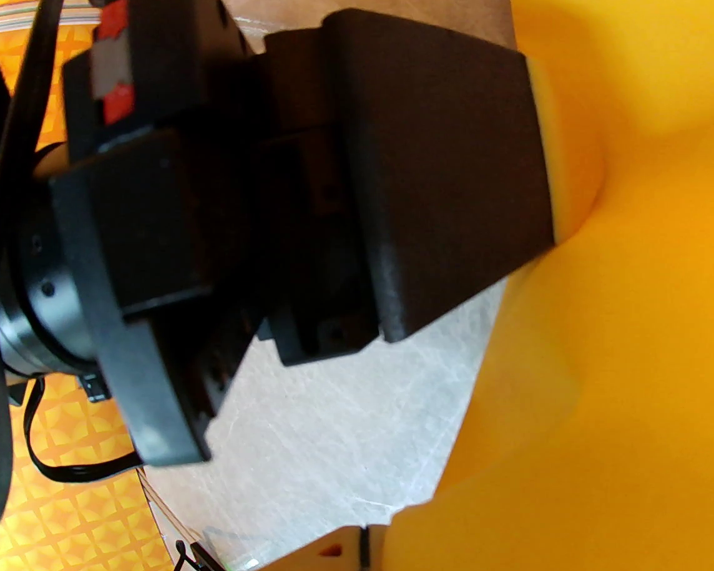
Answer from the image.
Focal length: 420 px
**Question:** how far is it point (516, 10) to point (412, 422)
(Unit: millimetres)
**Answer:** The direct distance between point (516, 10) and point (412, 422) works out to 145mm.

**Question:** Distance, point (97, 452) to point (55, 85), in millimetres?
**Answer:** distance from point (97, 452) to point (55, 85) is roughly 548mm

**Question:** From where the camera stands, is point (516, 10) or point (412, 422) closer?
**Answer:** Comparing how far point (516, 10) and point (412, 422) are from the camera, the nearer is point (516, 10).

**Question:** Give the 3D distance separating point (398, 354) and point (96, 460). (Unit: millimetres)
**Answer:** Going straight from point (398, 354) to point (96, 460) covers 591mm.

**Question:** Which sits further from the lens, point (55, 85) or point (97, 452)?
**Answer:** Ranking point (97, 452) and point (55, 85) by depth, the farther comes out as point (97, 452).

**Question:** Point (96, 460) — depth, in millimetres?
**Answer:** The estimated depth of point (96, 460) from the camera is 499mm.

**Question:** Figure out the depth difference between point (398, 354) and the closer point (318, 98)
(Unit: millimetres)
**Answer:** Subtracting the depth of point (318, 98) from that of point (398, 354) gives 85mm.

